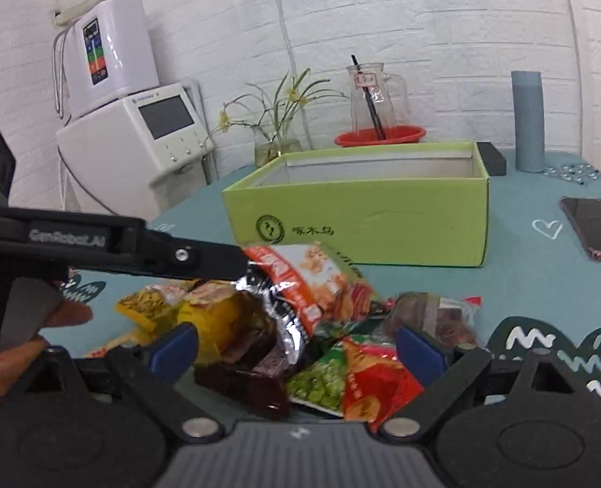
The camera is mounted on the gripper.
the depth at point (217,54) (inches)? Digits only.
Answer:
31.5
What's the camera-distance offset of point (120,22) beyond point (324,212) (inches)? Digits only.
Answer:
12.0
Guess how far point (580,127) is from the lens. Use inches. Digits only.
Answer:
21.2
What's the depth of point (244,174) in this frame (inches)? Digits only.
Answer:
32.5
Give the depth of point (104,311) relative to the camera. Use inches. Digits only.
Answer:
14.5
